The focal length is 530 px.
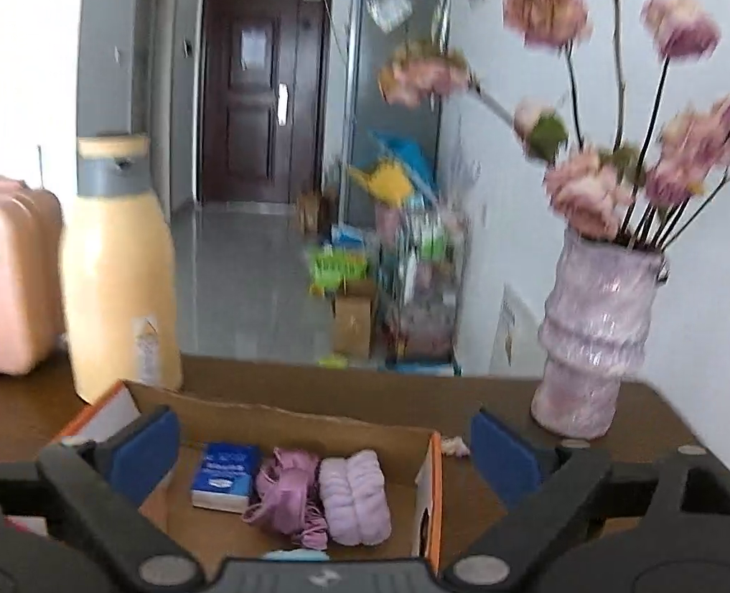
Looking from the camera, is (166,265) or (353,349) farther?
(353,349)

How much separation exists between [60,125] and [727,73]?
9.466 feet

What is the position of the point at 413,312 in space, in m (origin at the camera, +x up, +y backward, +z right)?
(-0.069, -2.261, 0.207)

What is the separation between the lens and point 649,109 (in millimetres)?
809

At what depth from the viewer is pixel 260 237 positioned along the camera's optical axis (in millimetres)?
4084

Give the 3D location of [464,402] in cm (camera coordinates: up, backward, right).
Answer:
(-13.6, -67.1, 12.8)

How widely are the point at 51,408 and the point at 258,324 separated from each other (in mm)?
2147

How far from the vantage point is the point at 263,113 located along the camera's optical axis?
15.036 ft

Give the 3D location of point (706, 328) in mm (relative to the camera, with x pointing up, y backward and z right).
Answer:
(-46, -631, 476)

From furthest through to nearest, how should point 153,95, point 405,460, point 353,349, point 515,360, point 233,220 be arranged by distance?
point 233,220, point 153,95, point 353,349, point 515,360, point 405,460

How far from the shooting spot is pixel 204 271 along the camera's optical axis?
3.33m

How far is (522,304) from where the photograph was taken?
147.3cm

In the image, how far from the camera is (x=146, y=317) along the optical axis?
0.56 m

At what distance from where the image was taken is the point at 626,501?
0.269ft

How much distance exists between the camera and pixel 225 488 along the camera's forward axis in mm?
444

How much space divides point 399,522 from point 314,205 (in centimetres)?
371.2

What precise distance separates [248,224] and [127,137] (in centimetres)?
400.6

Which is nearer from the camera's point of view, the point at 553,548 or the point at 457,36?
the point at 553,548

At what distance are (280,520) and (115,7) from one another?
3267 millimetres

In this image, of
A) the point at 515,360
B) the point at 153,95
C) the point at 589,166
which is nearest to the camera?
the point at 589,166

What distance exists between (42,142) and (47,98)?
0.25m

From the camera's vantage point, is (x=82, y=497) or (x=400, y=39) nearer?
(x=82, y=497)

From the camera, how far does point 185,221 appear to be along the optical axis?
4.40 m
